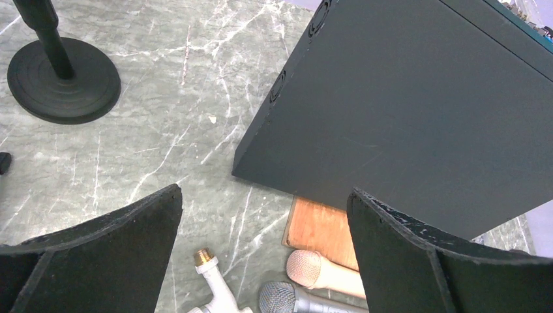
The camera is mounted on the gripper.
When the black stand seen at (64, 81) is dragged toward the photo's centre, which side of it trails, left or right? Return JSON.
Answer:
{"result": "left"}
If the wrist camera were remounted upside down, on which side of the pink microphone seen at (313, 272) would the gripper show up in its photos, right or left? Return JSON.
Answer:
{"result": "right"}
